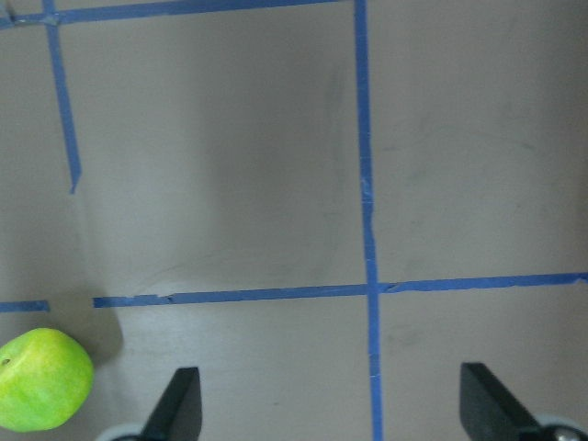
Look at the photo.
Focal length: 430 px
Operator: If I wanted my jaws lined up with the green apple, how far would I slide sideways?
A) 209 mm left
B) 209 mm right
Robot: A
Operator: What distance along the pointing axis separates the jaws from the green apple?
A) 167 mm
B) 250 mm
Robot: A
